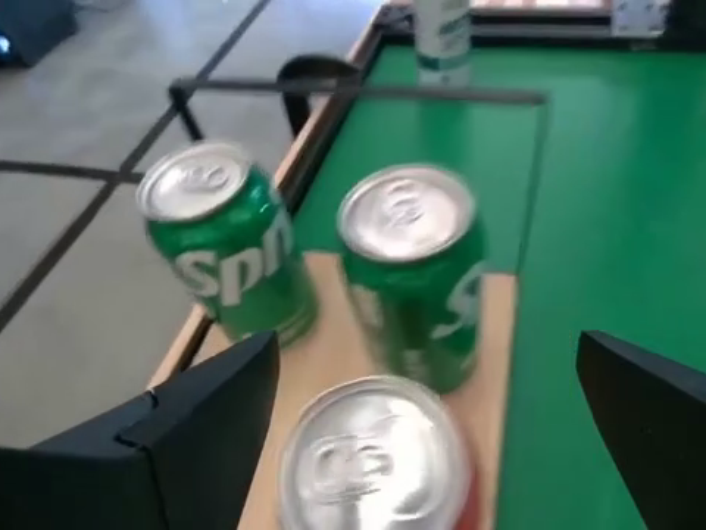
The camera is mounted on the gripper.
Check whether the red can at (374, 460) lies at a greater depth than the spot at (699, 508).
Yes

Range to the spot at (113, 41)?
The depth is 2.836 m.

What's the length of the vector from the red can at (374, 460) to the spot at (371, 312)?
Roughly 0.079 m in a straight line.

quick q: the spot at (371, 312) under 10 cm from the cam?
No

